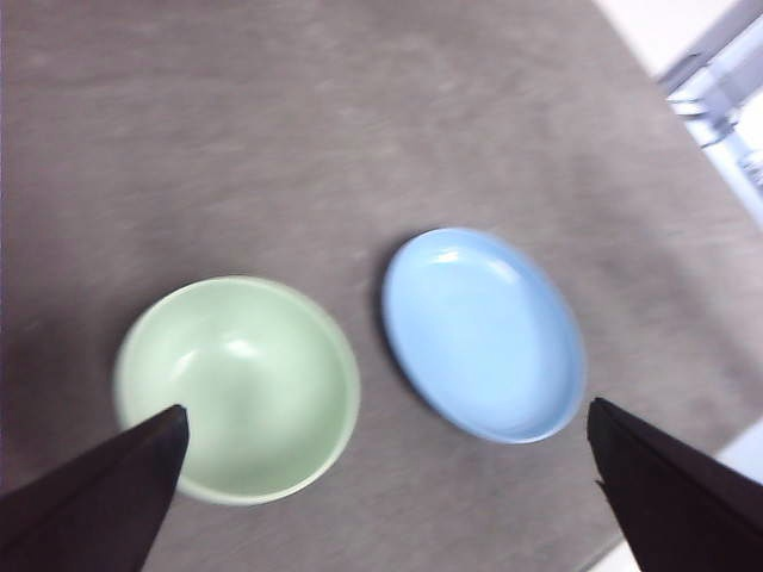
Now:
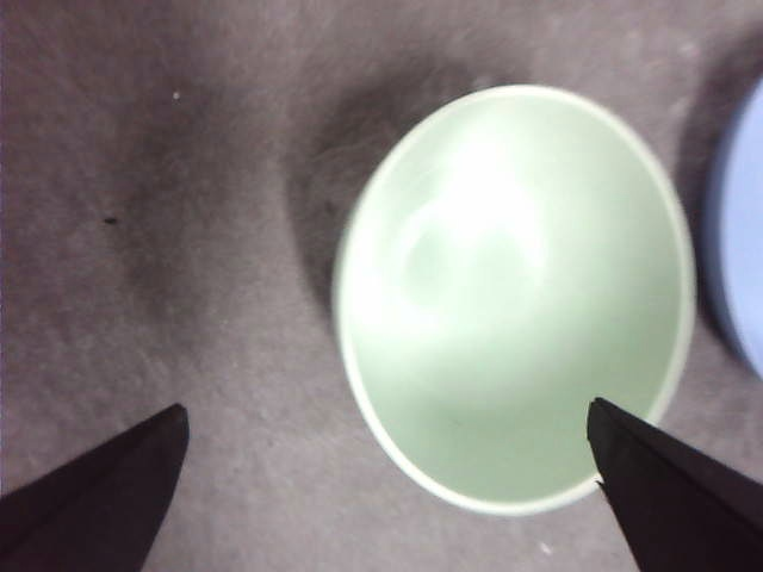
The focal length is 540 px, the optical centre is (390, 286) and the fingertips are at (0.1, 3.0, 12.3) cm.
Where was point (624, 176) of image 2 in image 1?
[305, 325]
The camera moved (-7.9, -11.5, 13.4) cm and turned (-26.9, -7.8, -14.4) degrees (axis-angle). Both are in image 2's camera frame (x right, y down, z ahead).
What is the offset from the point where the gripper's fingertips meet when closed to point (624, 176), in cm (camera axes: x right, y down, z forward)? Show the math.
Same point in image 1: (305, 325)
Lens distortion: small
With the camera's turn undone = (305, 325) rotated by (26.9, 7.8, 14.4) degrees = (402, 48)
Parallax in x = 402 - 624 = -222 px
Pixels from centre = 402 - 390 = 12 px
Depth = (focal length * move right - pixels from centre * move ahead) / parallax = (540 * (-7.9) - 12 * 13.4) / (-222) = (-4266 - 160.8) / (-222) = -4426.8 / (-222) = 19.9 cm
Right of the camera = (x - centre x) * depth / focal length = (624 - 390) * 19.9 / 540 = 8.6 cm
Down from the camera = (y - centre y) * depth / focal length = (176 - 286) * 19.9 / 540 = -4.1 cm
From the fingertips = (right, down, depth) - fingertips = (8.6, -4.1, 19.9) - (0.1, 3.0, 12.3) = (8.5, -7.1, 7.6) cm
Between the fingers? no
